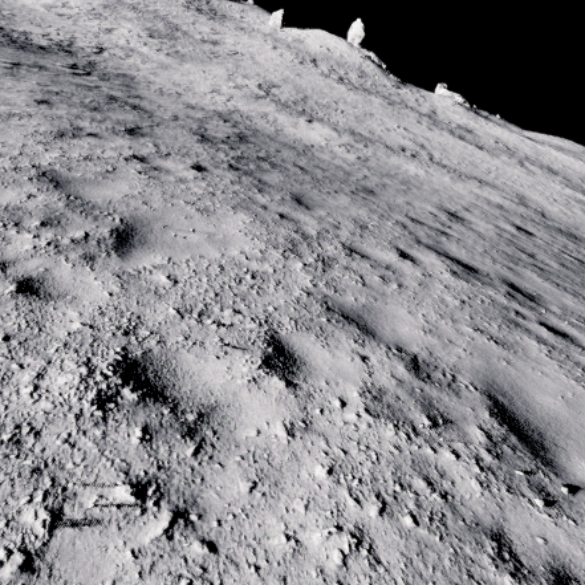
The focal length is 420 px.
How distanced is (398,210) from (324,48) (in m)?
52.4

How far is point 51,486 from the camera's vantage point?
196 cm

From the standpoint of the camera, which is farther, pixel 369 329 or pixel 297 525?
pixel 369 329

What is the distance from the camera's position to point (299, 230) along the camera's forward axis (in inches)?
254

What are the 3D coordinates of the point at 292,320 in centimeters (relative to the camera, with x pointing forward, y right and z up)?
(387, 0, -27)

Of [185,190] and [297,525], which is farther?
[185,190]

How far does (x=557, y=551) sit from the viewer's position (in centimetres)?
223

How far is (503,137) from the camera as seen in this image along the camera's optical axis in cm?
4103

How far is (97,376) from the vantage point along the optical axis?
269cm

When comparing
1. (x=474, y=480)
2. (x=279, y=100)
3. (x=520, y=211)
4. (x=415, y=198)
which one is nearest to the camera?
(x=474, y=480)

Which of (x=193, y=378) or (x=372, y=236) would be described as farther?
(x=372, y=236)

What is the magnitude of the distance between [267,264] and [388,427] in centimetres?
256

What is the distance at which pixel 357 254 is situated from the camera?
6156 millimetres

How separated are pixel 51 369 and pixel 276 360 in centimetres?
151

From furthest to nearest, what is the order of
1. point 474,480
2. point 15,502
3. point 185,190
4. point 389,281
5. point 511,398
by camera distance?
point 185,190 > point 389,281 > point 511,398 > point 474,480 > point 15,502

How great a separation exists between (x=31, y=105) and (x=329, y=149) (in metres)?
10.8

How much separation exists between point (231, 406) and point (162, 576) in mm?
1115

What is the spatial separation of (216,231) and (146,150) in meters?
3.89

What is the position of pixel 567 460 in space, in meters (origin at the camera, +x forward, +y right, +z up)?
(2.98, 2.05, -1.25)

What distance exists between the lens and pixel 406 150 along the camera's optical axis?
2366 cm

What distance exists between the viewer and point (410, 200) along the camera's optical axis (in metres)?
12.3

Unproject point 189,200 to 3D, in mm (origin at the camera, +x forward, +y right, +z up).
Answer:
(6233, -1455, 1264)

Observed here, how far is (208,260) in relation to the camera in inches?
181
